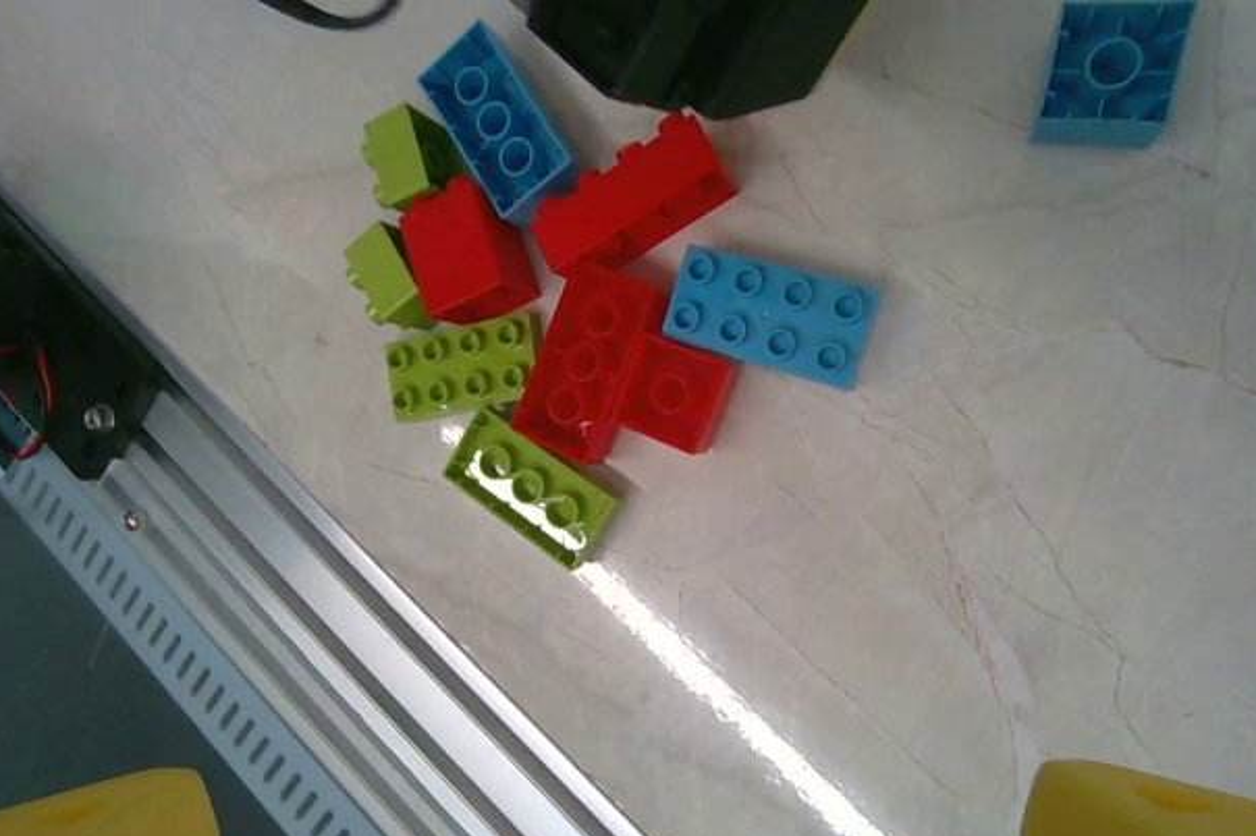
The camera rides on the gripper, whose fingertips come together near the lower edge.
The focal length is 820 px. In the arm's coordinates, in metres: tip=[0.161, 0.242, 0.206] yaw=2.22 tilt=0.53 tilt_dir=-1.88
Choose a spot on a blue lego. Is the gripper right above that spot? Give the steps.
Blue lego: pixel (1117, 52)
Where the gripper would land: (794, 582)
Offset right in the image ≈ 0.090 m
Offset up in the image ≈ 0.151 m
Image right, in the arm's axes = (cos(yaw), sin(yaw)) = (cos(2.22), sin(2.22)) = (-0.605, 0.797)
Image up, in the arm's axes = (-sin(yaw), cos(yaw)) = (-0.797, -0.605)
Move = offset right × image right + offset up × image up = 0.090 × (-0.605, 0.797) + 0.151 × (-0.797, -0.605) = (-0.175, -0.020) m
Target = tip + move = (0.161, 0.242) + (-0.175, -0.020) = (-0.014, 0.222) m
Distance to move = √((-0.175)² + (-0.020)²) = 0.176 m
Lined up (within 0.02 m)? 0.176 ≥ 0.02, so no
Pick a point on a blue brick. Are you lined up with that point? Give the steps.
Blue brick: pixel (800, 322)
Where the gripper would land: (794, 582)
Offset right in the image ≈ 0.004 m
Offset up in the image ≈ 0.085 m
Image right, in the arm's axes = (cos(yaw), sin(yaw)) = (cos(2.22), sin(2.22)) = (-0.605, 0.797)
Image up, in the arm's axes = (-sin(yaw), cos(yaw)) = (-0.797, -0.605)
Move = offset right × image right + offset up × image up = 0.004 × (-0.605, 0.797) + 0.085 × (-0.797, -0.605) = (-0.070, -0.048) m
Target = tip + move = (0.161, 0.242) + (-0.070, -0.048) = (0.091, 0.194) m
Distance to move = √((-0.070)² + (-0.048)²) = 0.085 m
Lined up (within 0.02 m)? 0.085 ≥ 0.02, so no
